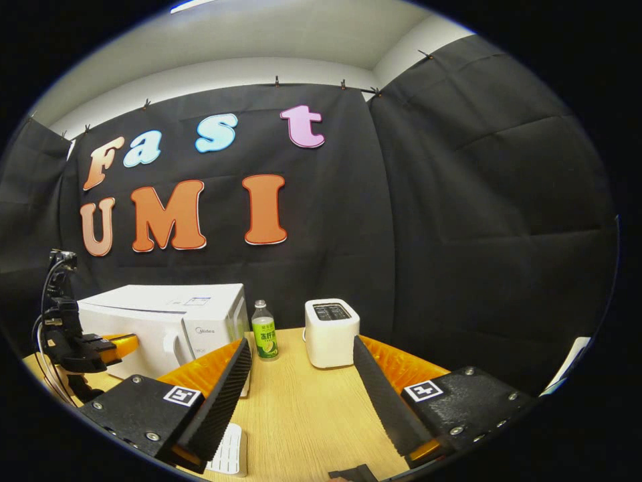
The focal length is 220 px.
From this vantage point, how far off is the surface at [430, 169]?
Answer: 74.3 centimetres
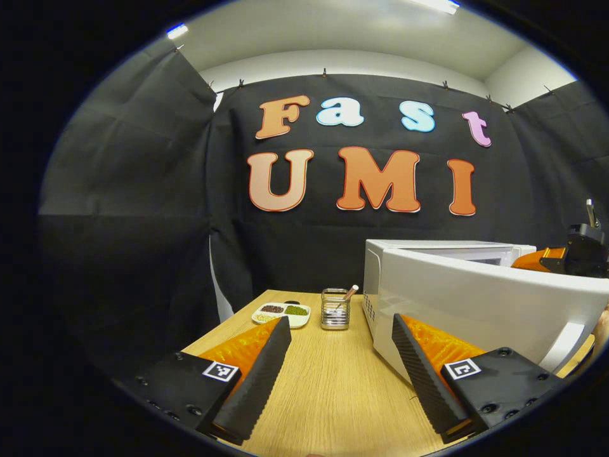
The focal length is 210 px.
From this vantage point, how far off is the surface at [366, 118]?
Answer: 82.9 centimetres
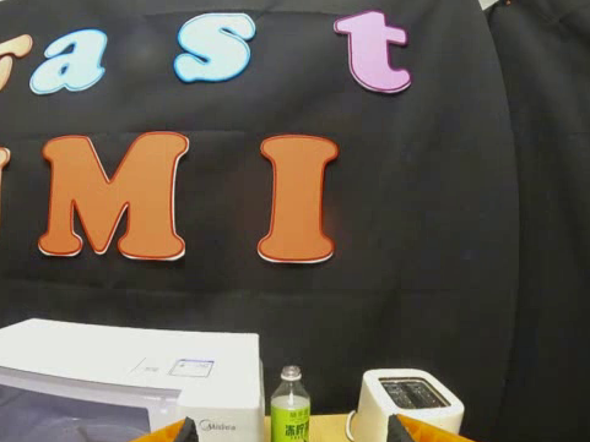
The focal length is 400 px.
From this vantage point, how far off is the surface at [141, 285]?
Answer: 77.8 centimetres
